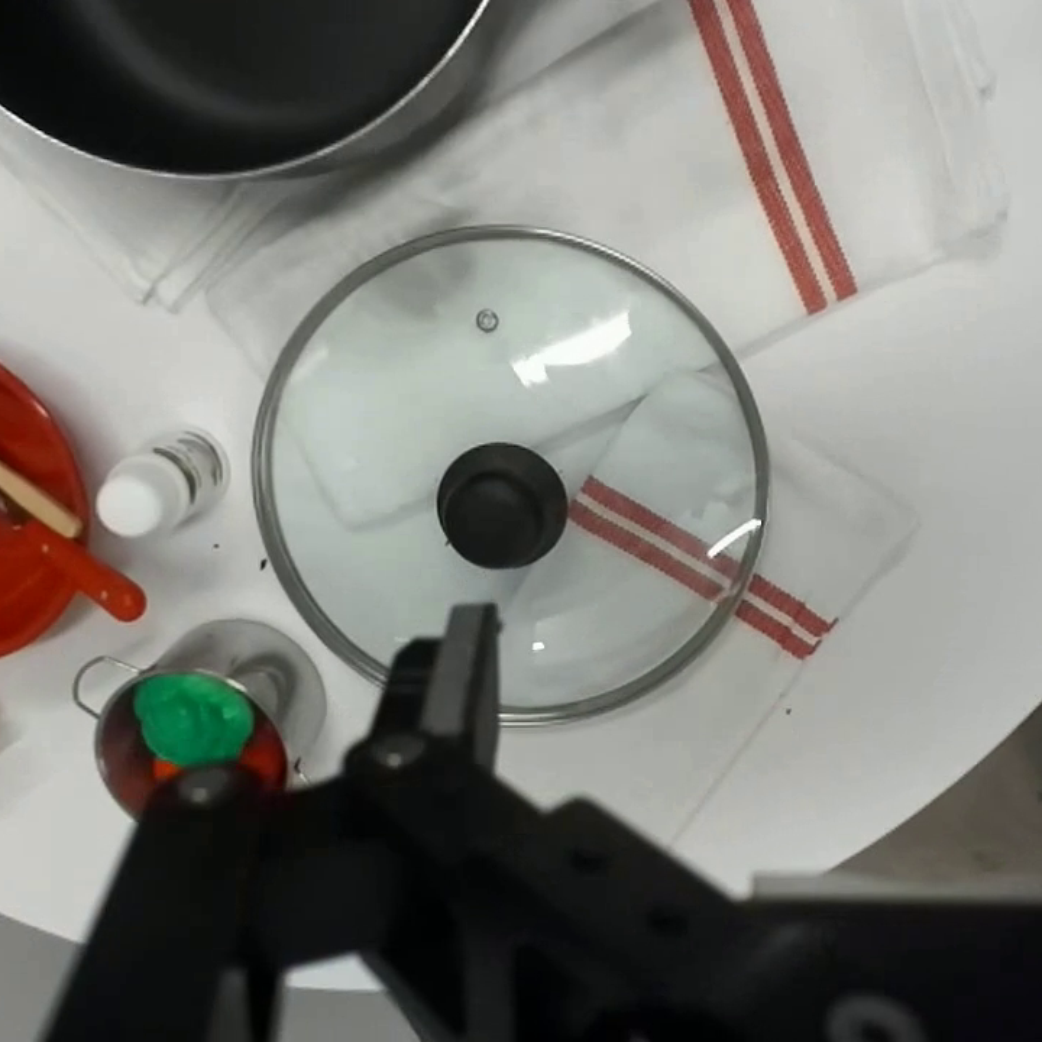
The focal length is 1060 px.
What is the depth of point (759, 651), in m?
0.539
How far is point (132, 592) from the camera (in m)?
0.462
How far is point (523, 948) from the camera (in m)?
0.093
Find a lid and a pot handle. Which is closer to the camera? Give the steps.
Lid: pixel (515, 458), depth ~ 47.7 cm
Pot handle: pixel (103, 660), depth ~ 56.8 cm
Depths: 47.7 < 56.8
Closer: lid
